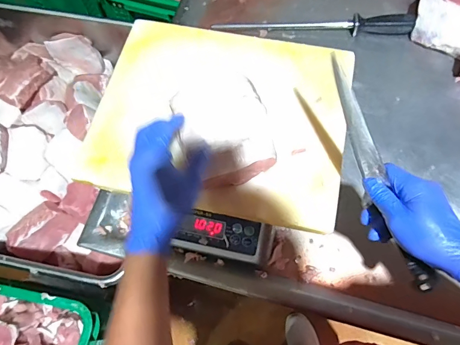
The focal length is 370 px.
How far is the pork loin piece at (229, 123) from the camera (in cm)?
52.4
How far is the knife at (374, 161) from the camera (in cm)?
44.7
